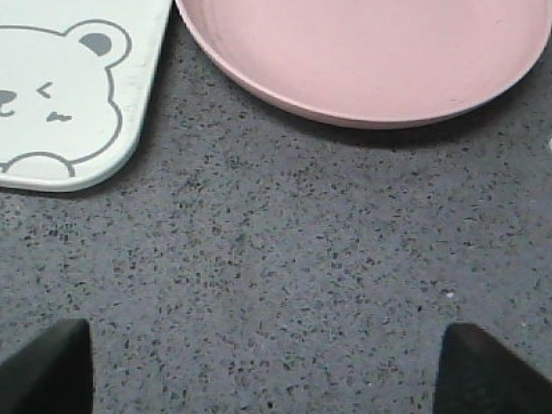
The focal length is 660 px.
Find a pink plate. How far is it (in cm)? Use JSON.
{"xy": [357, 16], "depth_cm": 36.3}
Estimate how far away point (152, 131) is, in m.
0.32
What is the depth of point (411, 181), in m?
0.31
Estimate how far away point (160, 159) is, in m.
0.31
